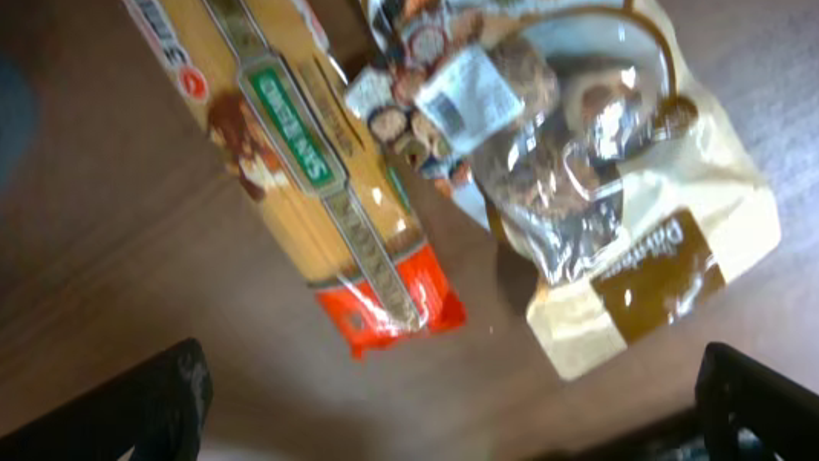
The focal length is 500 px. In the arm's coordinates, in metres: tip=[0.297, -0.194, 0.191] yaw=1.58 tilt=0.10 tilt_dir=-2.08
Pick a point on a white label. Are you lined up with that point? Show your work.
White label: at (467, 100)
Going straight down, the gripper lands at: (485, 127)
Gap right in the image ≈ -0.010 m
Gap up in the image ≈ 0.014 m
Image right, in the arm's axes = (cos(yaw), sin(yaw)) = (cos(1.58), sin(1.58)) = (-0.009, 1.000)
Image up, in the arm's axes = (-sin(yaw), cos(yaw)) = (-1.000, -0.009)
Move = gap right × image right + gap up × image up = -0.010 × (-0.009, 1.000) + 0.014 × (-1.000, -0.009) = (-0.014, -0.010) m
Goal = tip + move = (0.297, -0.194) + (-0.014, -0.010) = (0.283, -0.204) m
Length of the move = √((-0.014)² + (-0.010)²) = 0.017 m
Lined up (within 0.02 m)? 0.017 < 0.02, so yes
